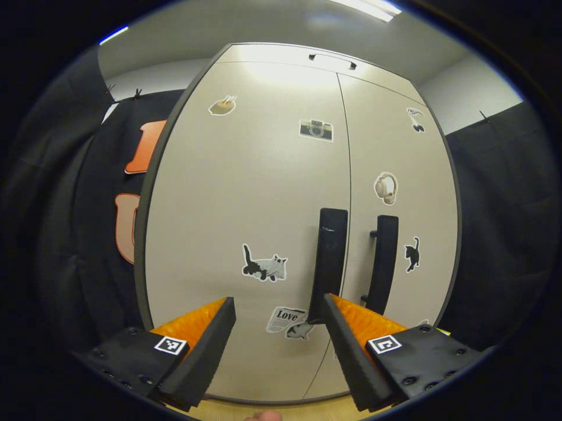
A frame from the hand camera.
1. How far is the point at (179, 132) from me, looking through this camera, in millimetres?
Approx. 204 millimetres.
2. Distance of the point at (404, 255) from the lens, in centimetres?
Approx. 21.2 centimetres.
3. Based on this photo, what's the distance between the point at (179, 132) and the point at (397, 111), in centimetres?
Approx. 37.3 centimetres.
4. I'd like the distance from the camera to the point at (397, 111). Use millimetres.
Approx. 258 millimetres.
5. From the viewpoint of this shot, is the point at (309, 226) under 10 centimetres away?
Nope.
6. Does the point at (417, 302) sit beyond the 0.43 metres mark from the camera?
Nope.
